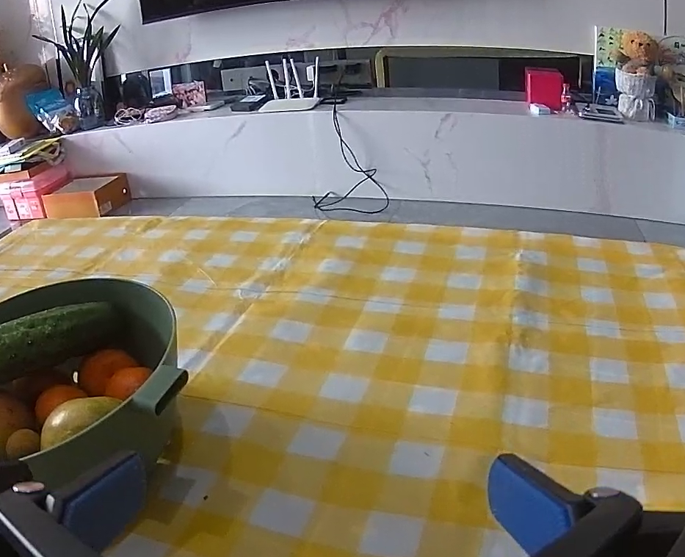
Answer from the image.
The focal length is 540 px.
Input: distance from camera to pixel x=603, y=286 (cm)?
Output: 47.6 centimetres
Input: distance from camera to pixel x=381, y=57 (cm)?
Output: 188.9 centimetres
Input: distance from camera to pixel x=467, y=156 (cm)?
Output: 170.1 centimetres
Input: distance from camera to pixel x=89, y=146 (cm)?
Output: 205.6 centimetres
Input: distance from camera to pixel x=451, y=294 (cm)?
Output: 48.1 centimetres
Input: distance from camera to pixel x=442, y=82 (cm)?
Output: 188.1 centimetres
